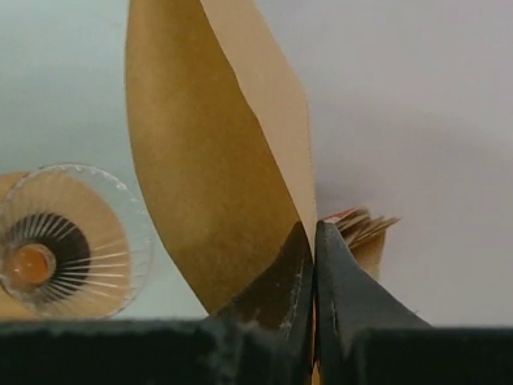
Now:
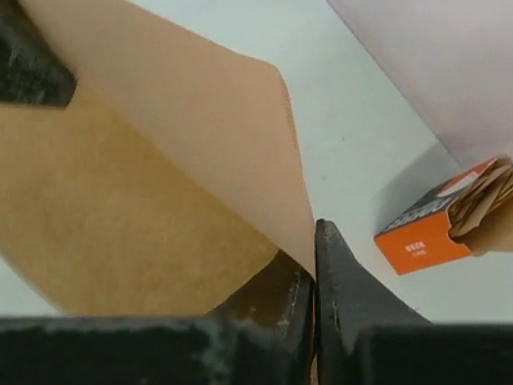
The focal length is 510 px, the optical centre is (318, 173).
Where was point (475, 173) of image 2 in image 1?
[337, 218]
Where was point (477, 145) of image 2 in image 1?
[340, 197]
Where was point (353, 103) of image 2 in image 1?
hidden
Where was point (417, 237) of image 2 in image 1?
hidden
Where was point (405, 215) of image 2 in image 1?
hidden
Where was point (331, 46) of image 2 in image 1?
hidden
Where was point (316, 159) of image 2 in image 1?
hidden
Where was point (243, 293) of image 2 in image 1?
on the gripper
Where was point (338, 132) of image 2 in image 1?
hidden
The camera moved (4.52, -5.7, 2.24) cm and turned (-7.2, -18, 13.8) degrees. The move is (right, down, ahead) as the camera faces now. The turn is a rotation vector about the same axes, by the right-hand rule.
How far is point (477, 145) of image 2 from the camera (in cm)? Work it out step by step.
Match in image 1: (340, 197)
Lens distortion: small
Corrected for the turn = (340, 197) rotated by (7.2, 18, -13.8) degrees = (505, 106)
Disparity in y = 106 - 145 = -39 px
Pixels from centre = 106 - 173 = -67 px
Depth = (focal length · move down - pixels from centre · move ahead) / disparity = (510 · (-5.7) - (-67) · 2.24) / (-39) = (-2907 - (-150.08)) / (-39) = -2756.92 / (-39) = 70.7 cm
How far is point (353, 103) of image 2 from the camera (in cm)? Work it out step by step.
Match in image 1: hidden, so can't triangulate
Depth by eye ≈ 68.0 cm
